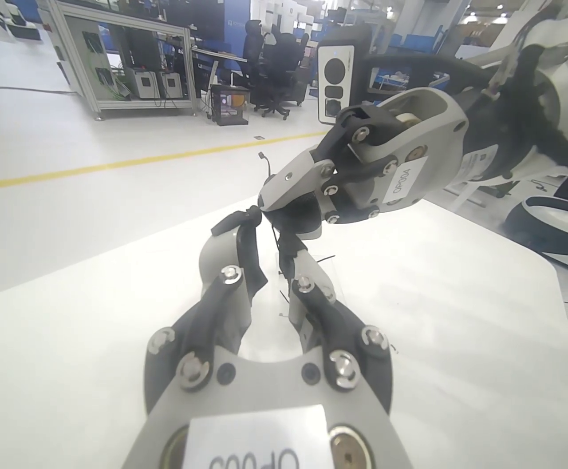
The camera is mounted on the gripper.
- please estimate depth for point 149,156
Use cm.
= 189
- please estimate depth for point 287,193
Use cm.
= 13
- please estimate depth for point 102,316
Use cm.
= 25
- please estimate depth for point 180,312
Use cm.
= 27
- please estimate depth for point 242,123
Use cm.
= 293
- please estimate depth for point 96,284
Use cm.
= 28
